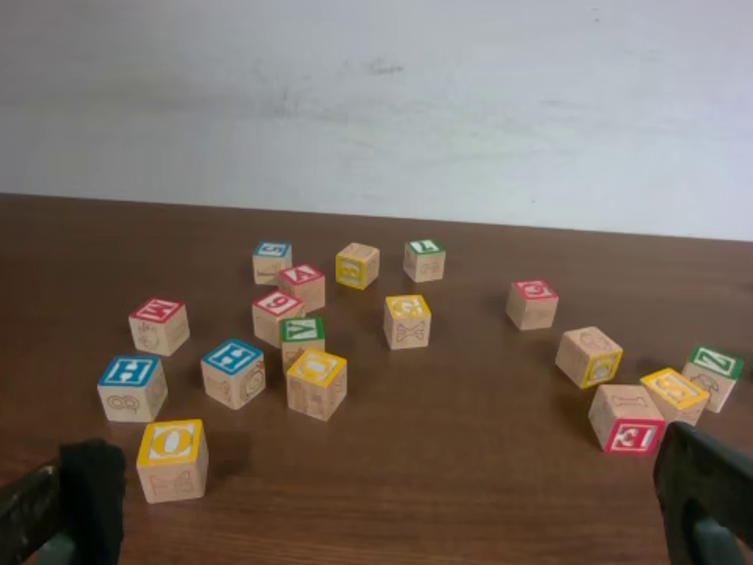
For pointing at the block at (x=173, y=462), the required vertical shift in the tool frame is down.
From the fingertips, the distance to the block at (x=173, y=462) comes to 20cm.
